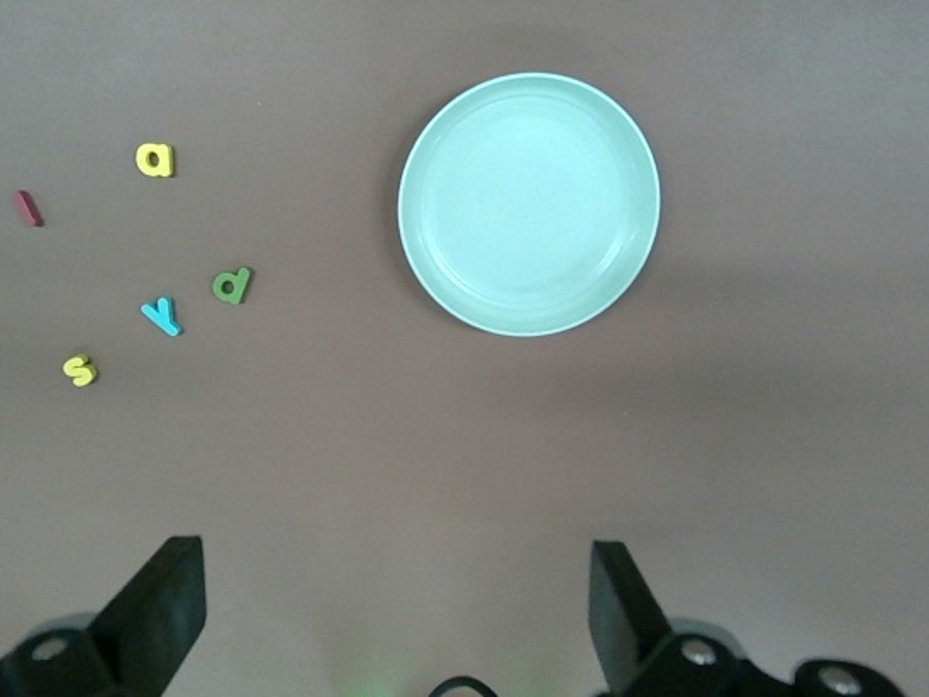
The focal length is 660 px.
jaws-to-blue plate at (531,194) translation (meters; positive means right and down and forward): 0.080, -0.114, 0.364
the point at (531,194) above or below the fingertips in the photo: above
